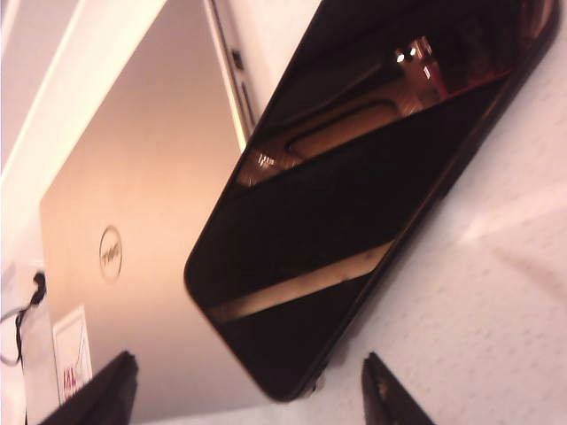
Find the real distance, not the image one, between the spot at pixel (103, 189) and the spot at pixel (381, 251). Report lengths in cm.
24.1 cm
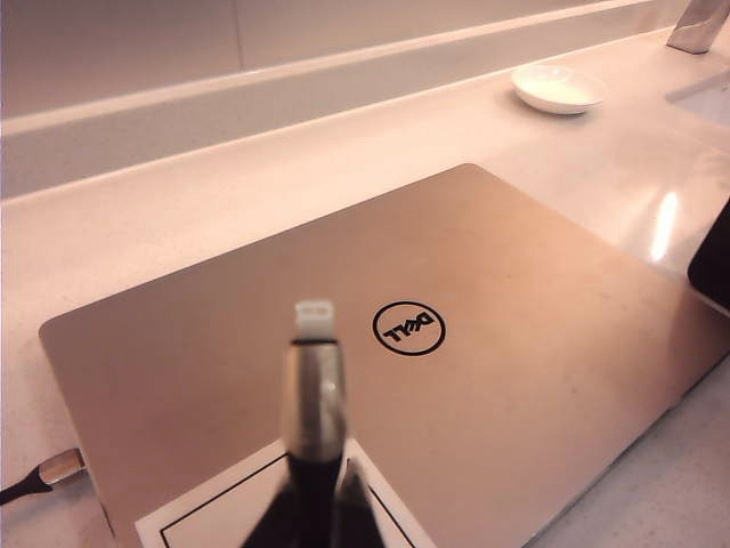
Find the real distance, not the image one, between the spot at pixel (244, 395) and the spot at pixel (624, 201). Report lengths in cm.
34.7 cm
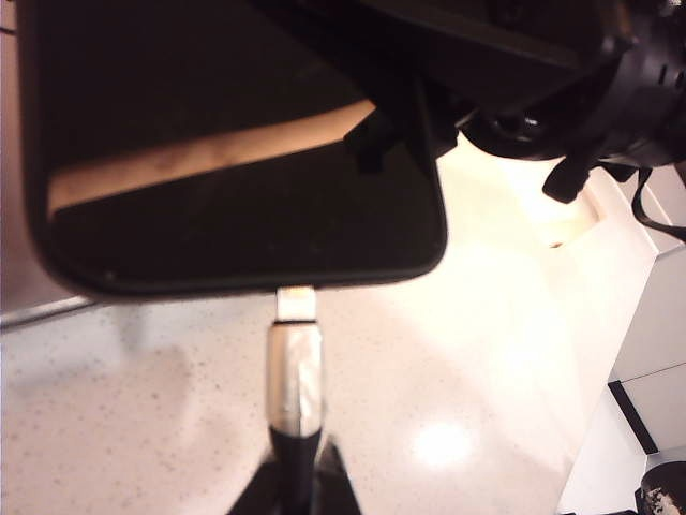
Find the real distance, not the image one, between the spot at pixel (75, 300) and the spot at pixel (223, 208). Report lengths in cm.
8.1 cm
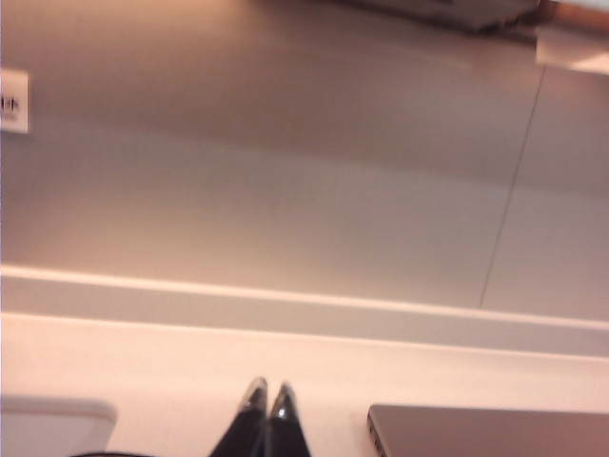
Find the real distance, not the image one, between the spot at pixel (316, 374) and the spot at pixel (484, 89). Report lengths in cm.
40.0 cm
